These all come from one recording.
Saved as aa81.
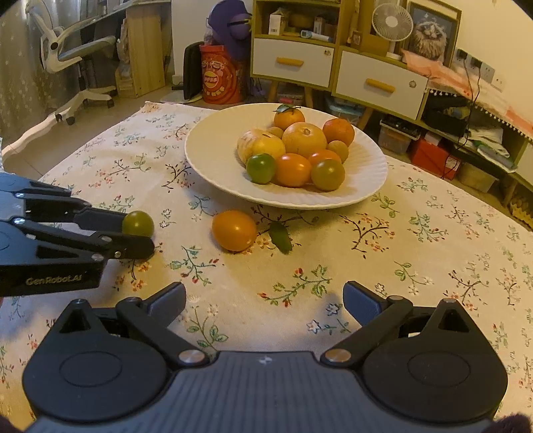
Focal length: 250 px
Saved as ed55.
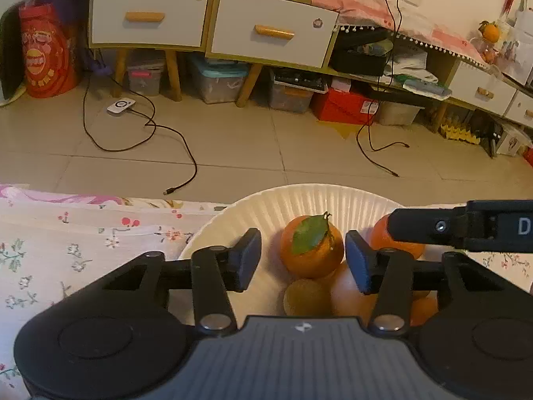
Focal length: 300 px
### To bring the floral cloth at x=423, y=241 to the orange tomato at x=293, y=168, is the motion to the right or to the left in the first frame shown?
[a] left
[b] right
a

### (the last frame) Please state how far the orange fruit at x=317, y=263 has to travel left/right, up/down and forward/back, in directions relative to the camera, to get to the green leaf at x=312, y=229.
0.2 centimetres to the left, 1.8 centimetres up and 0.4 centimetres forward.

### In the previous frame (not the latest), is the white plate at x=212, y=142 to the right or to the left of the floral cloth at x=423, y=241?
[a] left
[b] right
a

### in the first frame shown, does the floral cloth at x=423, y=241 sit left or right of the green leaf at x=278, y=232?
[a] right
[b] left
a

